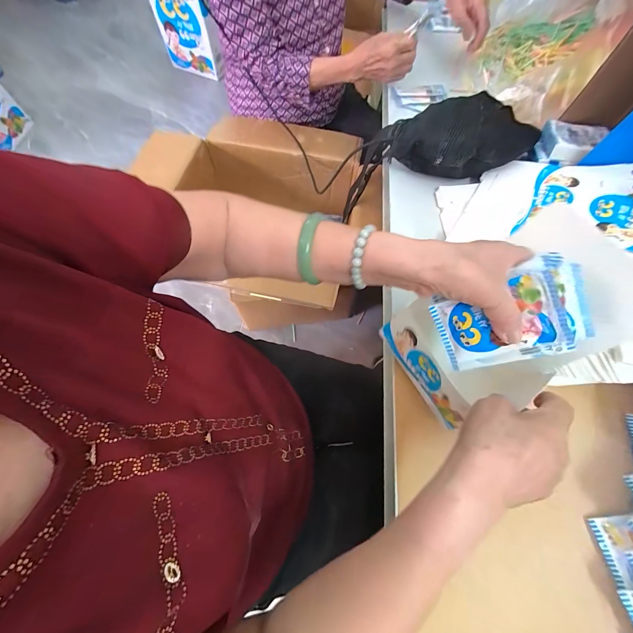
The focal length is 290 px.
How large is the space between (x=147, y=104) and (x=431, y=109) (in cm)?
185.1

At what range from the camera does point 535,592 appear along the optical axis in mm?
301

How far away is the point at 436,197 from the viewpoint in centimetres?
50.2

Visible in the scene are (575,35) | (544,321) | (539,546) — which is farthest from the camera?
(575,35)

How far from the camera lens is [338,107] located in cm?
81.5

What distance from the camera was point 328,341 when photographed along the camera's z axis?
1.100m

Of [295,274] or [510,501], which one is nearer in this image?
[510,501]

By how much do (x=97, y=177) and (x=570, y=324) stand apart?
1.342ft

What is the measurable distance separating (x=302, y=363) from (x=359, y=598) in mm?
374

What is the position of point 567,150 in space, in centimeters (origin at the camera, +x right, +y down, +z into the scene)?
(41.4, -27.3, 47.1)

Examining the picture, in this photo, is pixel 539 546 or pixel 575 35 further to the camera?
pixel 575 35

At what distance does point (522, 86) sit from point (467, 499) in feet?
2.328

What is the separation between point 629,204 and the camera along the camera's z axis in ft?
1.326

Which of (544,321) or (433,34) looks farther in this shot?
(433,34)

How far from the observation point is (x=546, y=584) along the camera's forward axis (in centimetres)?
30.5

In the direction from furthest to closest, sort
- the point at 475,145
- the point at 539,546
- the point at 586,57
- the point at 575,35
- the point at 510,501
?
the point at 575,35
the point at 586,57
the point at 475,145
the point at 539,546
the point at 510,501

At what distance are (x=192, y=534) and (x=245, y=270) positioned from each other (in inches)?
9.83

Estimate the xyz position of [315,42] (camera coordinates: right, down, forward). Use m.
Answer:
(-0.002, -0.643, 0.670)

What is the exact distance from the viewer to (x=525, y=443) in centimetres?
22.1

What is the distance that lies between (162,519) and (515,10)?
1.171 m

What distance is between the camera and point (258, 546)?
374 millimetres

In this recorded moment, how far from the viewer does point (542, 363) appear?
0.994 ft

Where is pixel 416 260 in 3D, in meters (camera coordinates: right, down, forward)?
(0.087, -0.049, 0.248)
